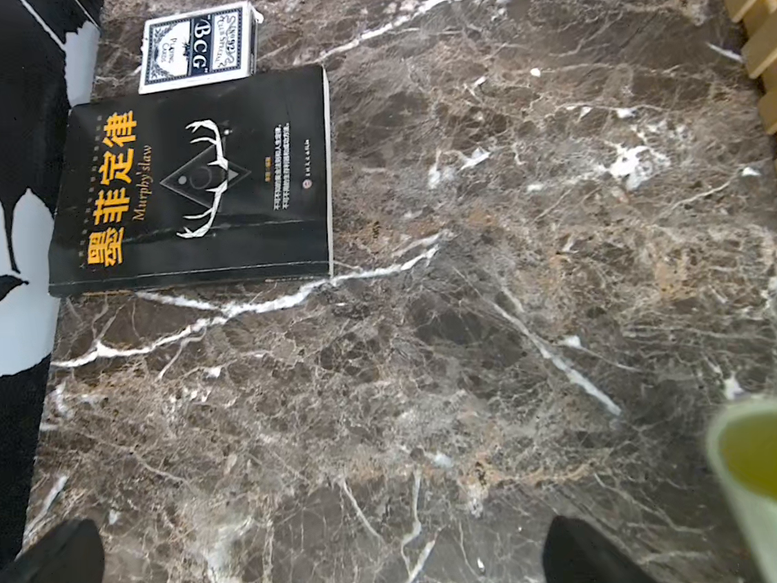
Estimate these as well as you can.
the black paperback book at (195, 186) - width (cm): 14.5
